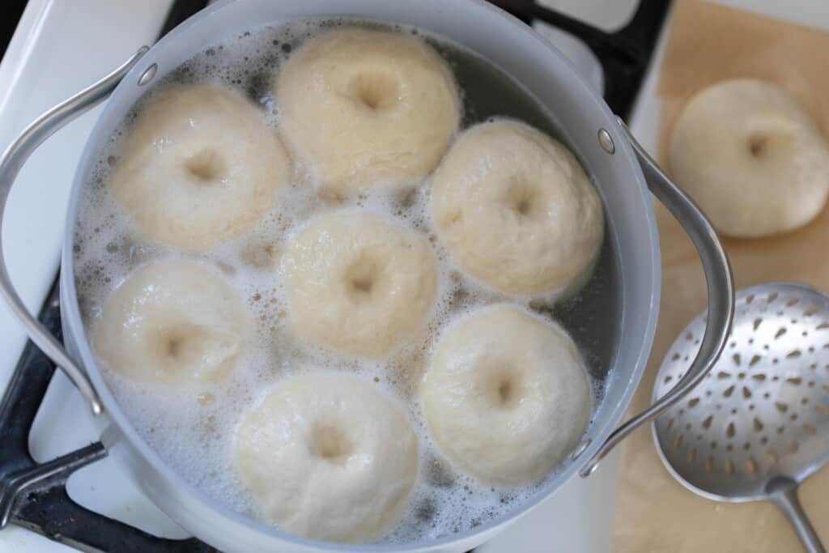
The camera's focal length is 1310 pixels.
Judging by the image, how wide do you think the pale dough ball near (329, 457) is (meters)? Roughly is fine. Just the number. 0.09
The pale dough ball near (329, 457) is how far from the camera (meters)? Roughly is fine. Just the number. 0.67
